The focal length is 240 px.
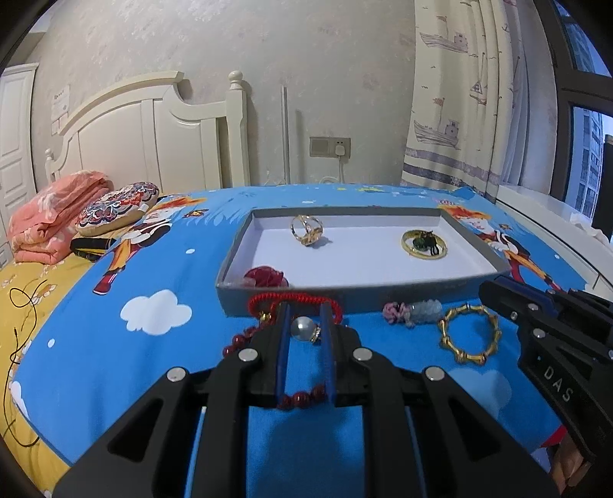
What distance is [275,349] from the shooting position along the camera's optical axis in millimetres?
78

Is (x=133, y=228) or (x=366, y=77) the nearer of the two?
(x=133, y=228)

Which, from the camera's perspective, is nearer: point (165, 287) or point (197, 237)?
point (165, 287)

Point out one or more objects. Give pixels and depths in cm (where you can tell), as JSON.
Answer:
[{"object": "curtain", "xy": [452, 96], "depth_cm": 53.8}, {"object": "folded pink blanket", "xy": [50, 215]}, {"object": "gold ring", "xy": [305, 230]}, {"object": "pearl earring", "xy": [302, 328], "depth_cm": 12.5}, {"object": "grey tray", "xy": [475, 282], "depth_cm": 18.0}, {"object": "gold bamboo bangle", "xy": [469, 339]}]

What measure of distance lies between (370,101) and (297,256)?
907 mm

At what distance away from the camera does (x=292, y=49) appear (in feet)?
2.35

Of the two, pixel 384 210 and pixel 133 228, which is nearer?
pixel 384 210

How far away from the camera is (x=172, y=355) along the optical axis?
15.0 cm

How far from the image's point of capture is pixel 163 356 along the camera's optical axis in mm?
148

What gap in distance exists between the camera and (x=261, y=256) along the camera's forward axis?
27.0 cm

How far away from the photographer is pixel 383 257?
0.865ft

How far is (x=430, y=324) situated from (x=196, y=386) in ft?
0.60

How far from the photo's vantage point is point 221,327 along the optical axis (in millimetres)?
180

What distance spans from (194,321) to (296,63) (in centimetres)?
102.0

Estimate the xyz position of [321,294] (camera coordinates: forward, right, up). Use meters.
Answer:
(0.174, 0.012, -0.032)

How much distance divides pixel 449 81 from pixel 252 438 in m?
0.94

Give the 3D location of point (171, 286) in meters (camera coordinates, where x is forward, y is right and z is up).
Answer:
(0.225, -0.145, -0.037)

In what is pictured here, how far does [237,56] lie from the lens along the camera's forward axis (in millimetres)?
719
